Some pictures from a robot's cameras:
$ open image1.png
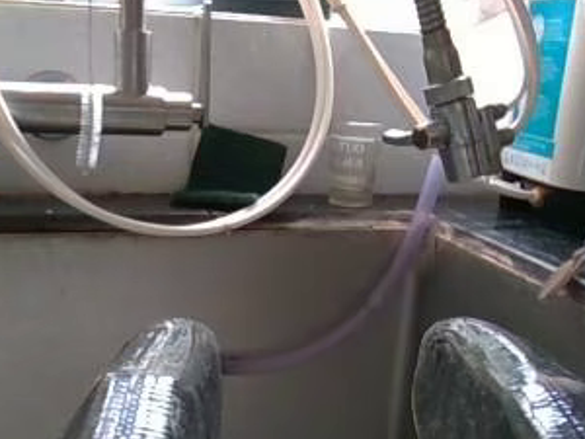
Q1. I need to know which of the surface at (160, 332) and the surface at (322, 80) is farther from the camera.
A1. the surface at (322, 80)

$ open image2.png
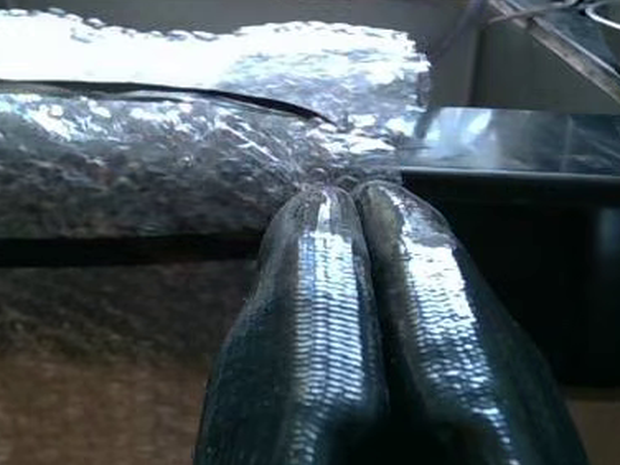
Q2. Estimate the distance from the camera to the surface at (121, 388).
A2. 27.2 centimeters

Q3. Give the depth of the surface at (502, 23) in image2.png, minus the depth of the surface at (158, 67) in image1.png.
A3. 10.7 centimeters

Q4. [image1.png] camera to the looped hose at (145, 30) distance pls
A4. 49.8 centimeters

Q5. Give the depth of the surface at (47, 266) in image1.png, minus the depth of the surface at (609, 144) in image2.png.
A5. 20.0 centimeters

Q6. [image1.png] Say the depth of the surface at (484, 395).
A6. 7.9 centimeters

